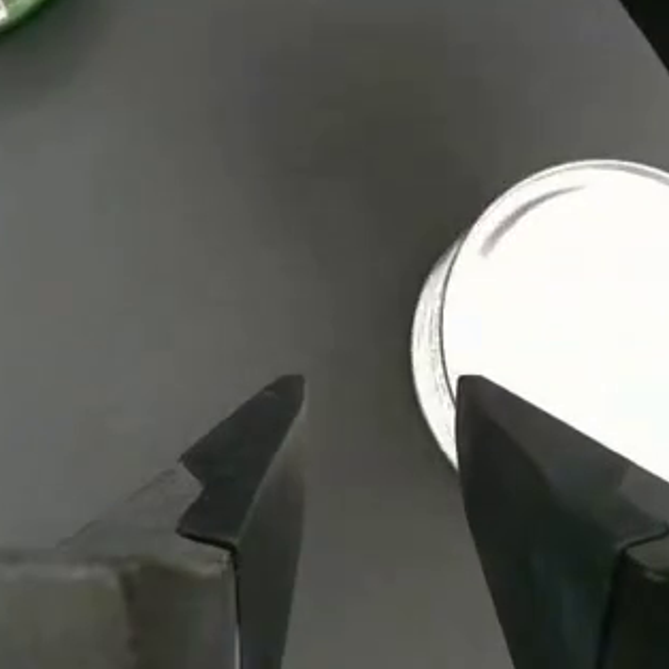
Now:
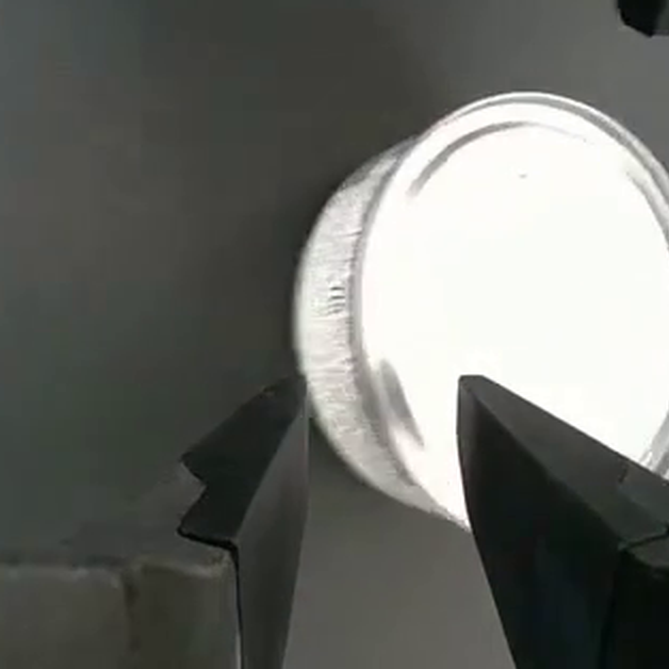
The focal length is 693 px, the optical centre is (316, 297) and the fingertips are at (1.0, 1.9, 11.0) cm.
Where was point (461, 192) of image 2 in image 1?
[532, 252]
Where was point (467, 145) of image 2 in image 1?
[533, 210]
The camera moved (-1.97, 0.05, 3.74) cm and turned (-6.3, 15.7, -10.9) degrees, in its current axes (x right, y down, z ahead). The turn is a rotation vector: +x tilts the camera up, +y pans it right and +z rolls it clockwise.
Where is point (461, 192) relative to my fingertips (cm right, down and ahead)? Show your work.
Same point in image 1: (532, 252)
Lens distortion: small
With the camera's turn undone = (532, 252) rotated by (6.3, -15.7, 10.9) degrees = (349, 201)
Parallax in x = 349 − 461 = -112 px
Pixels from centre = 349 − 316 = 33 px
Depth = (focal length × move right − pixels from centre × move ahead) / parallax = (693 × (-1.97) − 33 × 3.74) / (-112) = (-1365.21 − 123.42) / (-112) = -1488.63 / (-112) = 13.3 cm
Right of the camera = (x − centre x) × depth / focal length = (461 − 316) × 13.3 / 693 = 2.8 cm
Down from the camera = (y − centre y) × depth / focal length = (192 − 297) × 13.3 / 693 = -2.0 cm
Offset = (right, down, depth) − fingertips = (2.8, -2.0, 13.3) − (1.0, 1.9, 11.0) = (1.8, -3.9, 2.3) cm
Would the fingertips close on that exact spot? no
